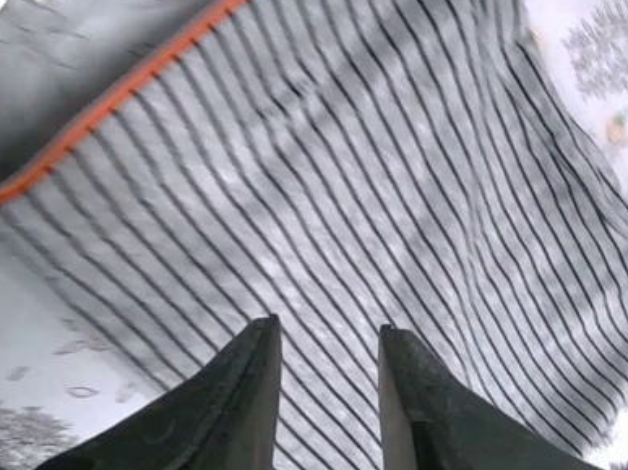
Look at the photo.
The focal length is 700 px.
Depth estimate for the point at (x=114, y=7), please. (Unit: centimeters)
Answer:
17.6 cm
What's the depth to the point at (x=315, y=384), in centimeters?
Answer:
23.2 cm
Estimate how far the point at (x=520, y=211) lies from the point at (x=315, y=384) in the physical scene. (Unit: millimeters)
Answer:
97 mm
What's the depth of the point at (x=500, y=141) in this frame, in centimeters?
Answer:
24.0 cm
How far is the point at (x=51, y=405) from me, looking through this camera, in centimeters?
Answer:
19.5 cm
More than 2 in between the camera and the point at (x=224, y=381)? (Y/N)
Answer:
Y
